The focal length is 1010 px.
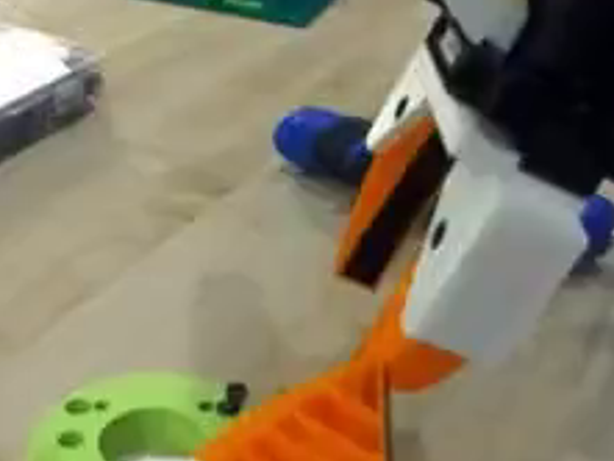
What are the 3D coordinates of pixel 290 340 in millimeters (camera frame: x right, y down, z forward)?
(-7, 51, 470)

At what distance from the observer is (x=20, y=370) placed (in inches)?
17.27

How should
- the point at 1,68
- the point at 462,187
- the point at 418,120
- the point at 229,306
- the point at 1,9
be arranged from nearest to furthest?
the point at 462,187 → the point at 418,120 → the point at 229,306 → the point at 1,68 → the point at 1,9

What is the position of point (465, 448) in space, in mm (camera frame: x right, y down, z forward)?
(66, 91, 411)

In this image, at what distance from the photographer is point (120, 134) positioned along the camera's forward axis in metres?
0.644

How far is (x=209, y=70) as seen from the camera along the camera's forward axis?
744mm

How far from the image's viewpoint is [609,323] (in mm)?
498

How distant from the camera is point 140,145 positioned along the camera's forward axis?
2.084 feet

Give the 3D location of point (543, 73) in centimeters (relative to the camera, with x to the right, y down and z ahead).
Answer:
(6.7, -4.4, 28.7)

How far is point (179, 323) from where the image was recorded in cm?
47.6

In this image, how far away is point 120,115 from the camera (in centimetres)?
66.8

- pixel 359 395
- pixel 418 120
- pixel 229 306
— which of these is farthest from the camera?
pixel 229 306

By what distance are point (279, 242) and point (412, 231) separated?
0.522ft

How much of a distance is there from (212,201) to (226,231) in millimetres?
33

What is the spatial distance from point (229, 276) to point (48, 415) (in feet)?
0.488

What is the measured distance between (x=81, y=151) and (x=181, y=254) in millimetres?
128

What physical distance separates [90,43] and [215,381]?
1.332ft

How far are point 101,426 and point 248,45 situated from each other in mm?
464

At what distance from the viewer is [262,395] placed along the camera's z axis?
43.2 cm

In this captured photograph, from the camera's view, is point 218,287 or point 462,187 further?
point 218,287

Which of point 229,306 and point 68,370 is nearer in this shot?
point 68,370

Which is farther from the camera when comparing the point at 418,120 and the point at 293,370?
the point at 293,370

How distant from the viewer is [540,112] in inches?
11.09
